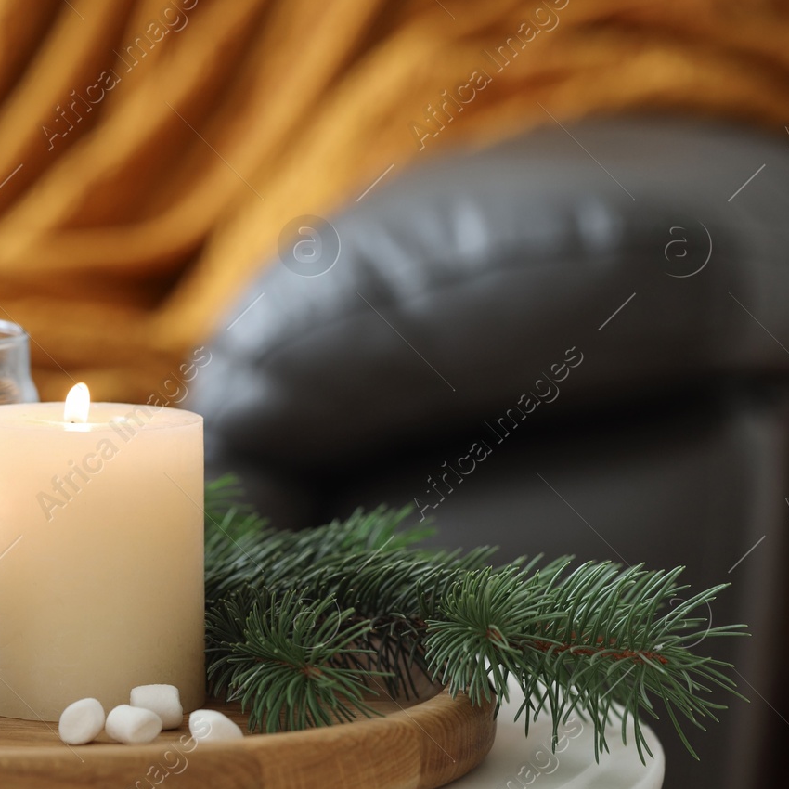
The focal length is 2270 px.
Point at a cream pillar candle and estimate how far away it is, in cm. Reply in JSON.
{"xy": [81, 555], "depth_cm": 65.3}
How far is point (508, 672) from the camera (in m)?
0.648
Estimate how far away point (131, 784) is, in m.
0.575
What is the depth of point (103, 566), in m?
0.655
